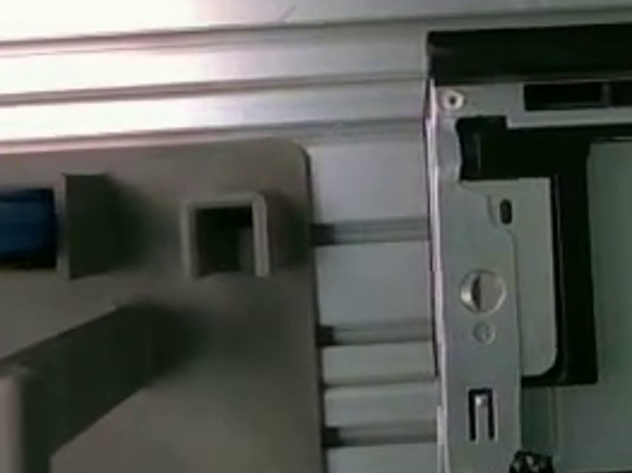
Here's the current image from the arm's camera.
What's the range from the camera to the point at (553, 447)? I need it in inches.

8.5in

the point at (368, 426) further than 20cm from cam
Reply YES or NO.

YES

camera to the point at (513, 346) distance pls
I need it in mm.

203mm

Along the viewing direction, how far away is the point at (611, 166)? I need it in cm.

21.1cm

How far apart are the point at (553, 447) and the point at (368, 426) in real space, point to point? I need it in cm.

16.9cm

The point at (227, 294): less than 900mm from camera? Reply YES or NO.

YES

